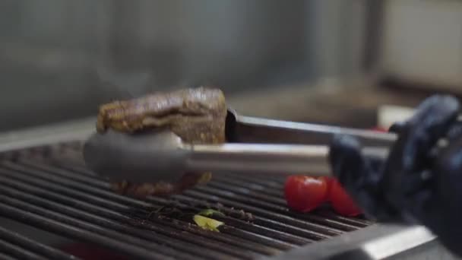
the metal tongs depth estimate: 0.798m
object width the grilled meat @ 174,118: 0.090m
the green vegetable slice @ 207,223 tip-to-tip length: 0.023m
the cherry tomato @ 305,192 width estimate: 0.032m
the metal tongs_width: 0.040m
